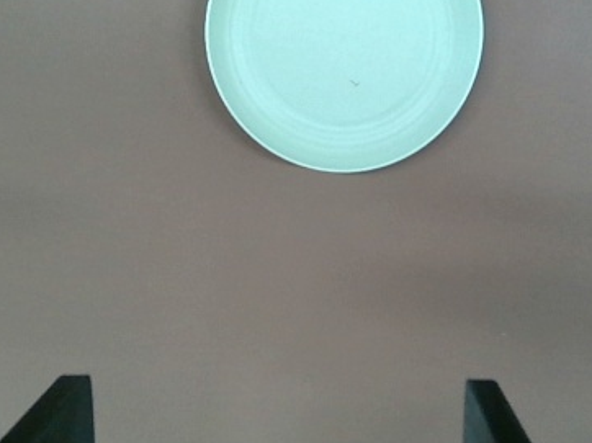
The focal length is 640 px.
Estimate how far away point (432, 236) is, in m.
0.582
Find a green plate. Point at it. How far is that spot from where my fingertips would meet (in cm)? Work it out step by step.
Where the fingertips would meet: at (284, 393), depth ≈ 16.4 cm
Green plate: at (345, 8), depth ≈ 52.8 cm
Ahead = object depth − fingertip depth = 52.8 − 16.4 = 36.4 cm
Right of the fingertips ≈ 2.7 cm
Down from the fingertips ≈ -18.8 cm
Distance = √(ahead² + right² + down²) = √(36.4² + 2.7² + (-18.8)²) = 41.1 cm
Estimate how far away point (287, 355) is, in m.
0.607
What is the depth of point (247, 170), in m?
0.565
